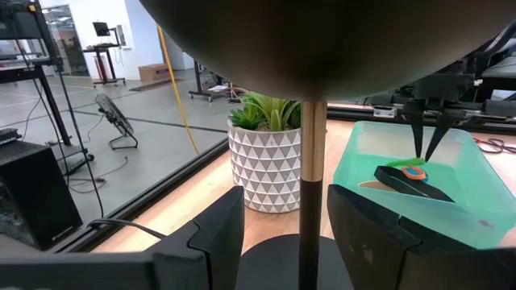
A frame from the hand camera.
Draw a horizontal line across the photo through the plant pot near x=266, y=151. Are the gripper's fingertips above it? No.
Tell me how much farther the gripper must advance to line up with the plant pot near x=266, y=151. Only counting the approach direction, the plant pot near x=266, y=151 is forward of the fingertip plane by 228 millimeters.
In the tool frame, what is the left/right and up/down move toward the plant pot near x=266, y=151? Aligning the claw with the plant pot near x=266, y=151 in gripper coordinates takes 3 millimeters to the left and 69 millimeters down.
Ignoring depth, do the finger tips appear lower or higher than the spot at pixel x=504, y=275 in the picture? The finger tips are higher in the picture.
